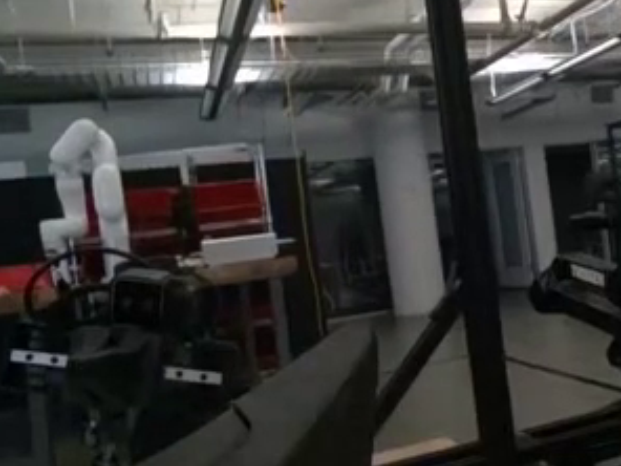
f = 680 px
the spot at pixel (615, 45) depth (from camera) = 4.45 meters
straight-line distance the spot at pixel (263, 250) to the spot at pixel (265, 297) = 0.45 meters
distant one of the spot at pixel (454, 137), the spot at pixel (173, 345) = the spot at pixel (454, 137)
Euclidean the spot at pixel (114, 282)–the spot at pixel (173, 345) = 0.08 meters
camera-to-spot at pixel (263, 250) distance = 2.70 meters
